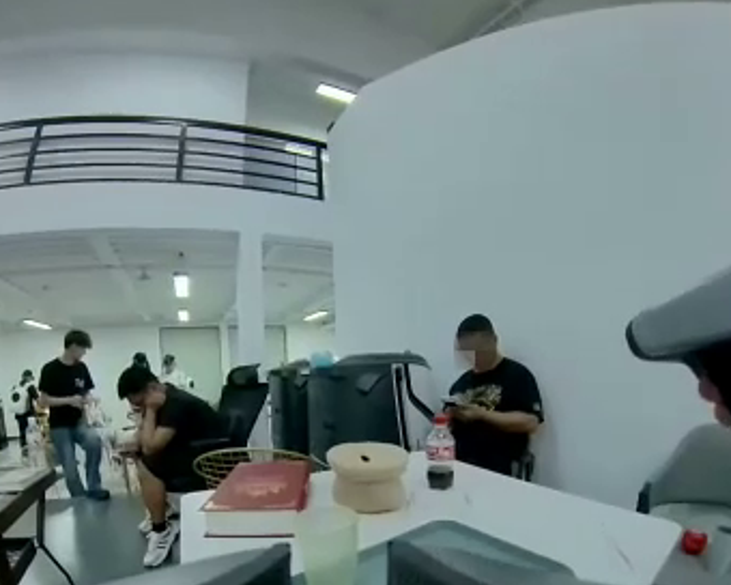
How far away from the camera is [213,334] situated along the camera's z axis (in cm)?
586.7

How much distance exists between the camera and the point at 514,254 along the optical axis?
5.409ft

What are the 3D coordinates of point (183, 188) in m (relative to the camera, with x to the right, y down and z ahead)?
(-1.724, -1.098, 2.952)

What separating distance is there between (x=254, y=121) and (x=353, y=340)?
4.274m

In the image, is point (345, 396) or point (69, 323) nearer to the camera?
point (345, 396)

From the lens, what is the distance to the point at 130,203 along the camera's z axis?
2660 mm

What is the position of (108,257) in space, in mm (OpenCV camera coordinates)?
(-3068, -603, 3347)

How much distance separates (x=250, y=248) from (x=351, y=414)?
2168mm

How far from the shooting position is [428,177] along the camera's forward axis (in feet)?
7.479

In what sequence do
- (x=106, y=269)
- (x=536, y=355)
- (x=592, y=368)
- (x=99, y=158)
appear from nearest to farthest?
(x=592, y=368) → (x=536, y=355) → (x=99, y=158) → (x=106, y=269)

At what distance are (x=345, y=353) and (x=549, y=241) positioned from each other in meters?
2.110

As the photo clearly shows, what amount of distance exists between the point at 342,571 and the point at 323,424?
140.6 cm

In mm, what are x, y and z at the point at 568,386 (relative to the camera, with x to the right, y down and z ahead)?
(916, 370, 1294)

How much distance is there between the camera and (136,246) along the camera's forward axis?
3.352 metres

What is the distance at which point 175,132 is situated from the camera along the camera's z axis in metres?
3.173

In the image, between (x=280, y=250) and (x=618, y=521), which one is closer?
(x=618, y=521)

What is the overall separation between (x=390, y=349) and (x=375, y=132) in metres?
1.943

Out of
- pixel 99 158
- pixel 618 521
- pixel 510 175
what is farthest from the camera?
pixel 99 158

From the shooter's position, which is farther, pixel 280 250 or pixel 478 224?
pixel 280 250

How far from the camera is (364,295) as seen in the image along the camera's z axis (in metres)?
2.878

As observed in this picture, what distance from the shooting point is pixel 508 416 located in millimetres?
1293

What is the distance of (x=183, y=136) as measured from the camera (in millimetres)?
3191

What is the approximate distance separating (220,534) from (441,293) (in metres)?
1.871
